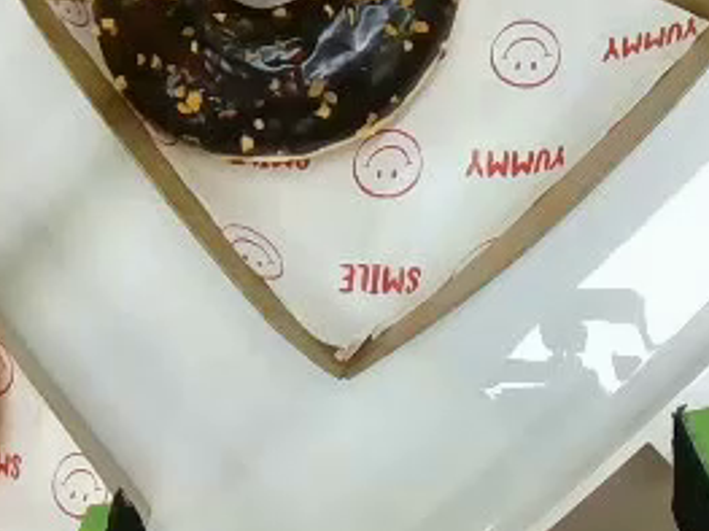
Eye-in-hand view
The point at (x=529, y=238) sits 0.231 m from the camera.
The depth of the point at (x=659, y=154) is 0.232 m.
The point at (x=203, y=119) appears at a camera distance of 0.223 m.
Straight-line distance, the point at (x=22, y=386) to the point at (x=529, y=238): 0.142 m.
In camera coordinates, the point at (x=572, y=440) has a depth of 0.229 m.
